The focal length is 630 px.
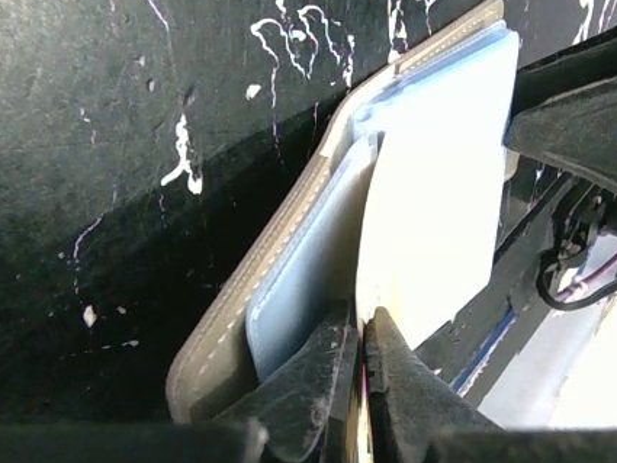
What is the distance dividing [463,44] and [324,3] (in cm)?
6.3

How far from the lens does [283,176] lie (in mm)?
140

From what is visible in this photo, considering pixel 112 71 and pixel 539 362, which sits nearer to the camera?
pixel 112 71

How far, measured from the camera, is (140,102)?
0.103 metres

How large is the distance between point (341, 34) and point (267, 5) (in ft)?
0.081

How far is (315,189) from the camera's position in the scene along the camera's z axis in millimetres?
133

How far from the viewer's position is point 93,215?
0.104 metres

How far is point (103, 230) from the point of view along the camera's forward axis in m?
0.107

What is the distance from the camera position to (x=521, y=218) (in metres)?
0.311

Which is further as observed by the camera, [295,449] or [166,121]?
[166,121]

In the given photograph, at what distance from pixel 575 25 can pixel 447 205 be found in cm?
13.2

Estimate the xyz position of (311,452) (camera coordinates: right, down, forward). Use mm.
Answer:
(0, 23, 67)

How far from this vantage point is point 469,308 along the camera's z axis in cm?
29.9

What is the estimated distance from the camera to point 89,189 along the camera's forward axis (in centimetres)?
10.2

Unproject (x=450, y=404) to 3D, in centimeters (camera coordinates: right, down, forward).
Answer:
(2.0, 2.4, 8.6)

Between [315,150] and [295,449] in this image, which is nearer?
[295,449]

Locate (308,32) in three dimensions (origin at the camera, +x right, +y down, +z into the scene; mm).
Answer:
(0, -40, 129)

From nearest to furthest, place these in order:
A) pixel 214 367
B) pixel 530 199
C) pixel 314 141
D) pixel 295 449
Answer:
pixel 295 449 → pixel 214 367 → pixel 314 141 → pixel 530 199

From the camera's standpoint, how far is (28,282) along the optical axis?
0.326 ft

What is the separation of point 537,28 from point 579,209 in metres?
0.197

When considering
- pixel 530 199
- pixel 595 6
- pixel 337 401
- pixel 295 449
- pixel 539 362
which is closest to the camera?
pixel 295 449

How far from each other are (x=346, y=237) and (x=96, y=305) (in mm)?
54
